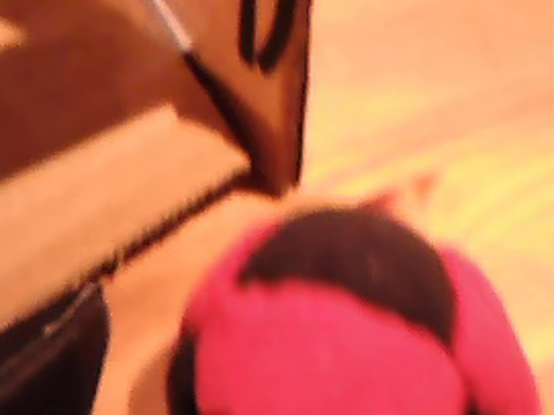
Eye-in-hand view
Q1. what is distance of pixel 348,74 to the camera
Give it in centimetres. Answer in JSON.
A1. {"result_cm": 21}

Q2. Report the point-to-point distance between pixel 182,31 and pixel 332,311. Give it in centimetres. Answer in JSON.
A2. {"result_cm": 9}

Q3. Which is the far one, pixel 364,354 or pixel 170,258? Answer in JSON.
A3. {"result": "pixel 170,258"}

Q4. Quick one: depth of pixel 182,31 in centimetres? Answer in JSON.
A4. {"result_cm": 19}

Q5. For pixel 332,311 and pixel 45,256, whose distance to the camera is larger? Answer in JSON.
A5. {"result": "pixel 45,256"}

Q6. Under 10 cm from the camera, pixel 526,191? Answer in JSON.
A6. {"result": false}

